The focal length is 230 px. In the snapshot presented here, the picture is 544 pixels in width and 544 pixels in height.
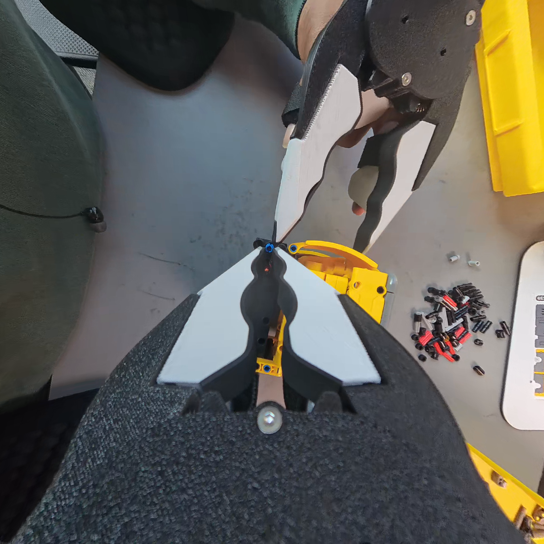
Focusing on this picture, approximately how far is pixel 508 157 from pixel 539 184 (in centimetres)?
3.7

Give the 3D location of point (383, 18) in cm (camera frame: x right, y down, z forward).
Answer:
(5.4, -12.4, 11.1)

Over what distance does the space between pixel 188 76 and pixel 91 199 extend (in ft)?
0.48

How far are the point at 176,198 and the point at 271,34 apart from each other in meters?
0.19

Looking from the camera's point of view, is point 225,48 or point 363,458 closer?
point 363,458

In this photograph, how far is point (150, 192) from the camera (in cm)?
22.8

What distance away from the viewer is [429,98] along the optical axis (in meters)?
0.13

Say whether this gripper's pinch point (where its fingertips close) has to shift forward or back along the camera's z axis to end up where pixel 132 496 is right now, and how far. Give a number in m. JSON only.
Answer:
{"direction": "back", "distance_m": 0.112}

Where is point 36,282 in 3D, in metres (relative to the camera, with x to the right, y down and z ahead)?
(-0.172, 0.007, 0.167)

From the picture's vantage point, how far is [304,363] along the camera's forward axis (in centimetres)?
6.8

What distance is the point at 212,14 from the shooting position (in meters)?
0.21

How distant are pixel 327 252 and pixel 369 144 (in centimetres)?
10.3

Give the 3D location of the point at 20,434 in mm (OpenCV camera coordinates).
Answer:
(-233, 151, 211)

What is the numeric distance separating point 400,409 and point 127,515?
0.197ft

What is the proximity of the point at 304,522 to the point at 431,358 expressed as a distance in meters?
0.29

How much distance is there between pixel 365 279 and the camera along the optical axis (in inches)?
6.14

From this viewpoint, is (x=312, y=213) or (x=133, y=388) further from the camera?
(x=312, y=213)

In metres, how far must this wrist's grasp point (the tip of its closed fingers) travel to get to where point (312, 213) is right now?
0.11

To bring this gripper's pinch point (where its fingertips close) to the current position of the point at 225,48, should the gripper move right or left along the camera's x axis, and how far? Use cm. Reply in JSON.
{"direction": "left", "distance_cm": 4.6}

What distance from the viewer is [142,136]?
8.84 inches

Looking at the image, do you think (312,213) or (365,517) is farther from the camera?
(312,213)

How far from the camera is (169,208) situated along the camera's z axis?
9.09 inches

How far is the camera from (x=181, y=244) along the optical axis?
23.4cm

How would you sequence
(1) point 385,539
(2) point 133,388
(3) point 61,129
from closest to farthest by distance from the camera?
(1) point 385,539
(2) point 133,388
(3) point 61,129

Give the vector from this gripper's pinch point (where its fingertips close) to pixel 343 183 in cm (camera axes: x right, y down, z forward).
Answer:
(7.7, -8.1, 9.2)

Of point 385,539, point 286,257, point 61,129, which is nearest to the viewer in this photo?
point 385,539

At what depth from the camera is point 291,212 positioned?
0.15 m
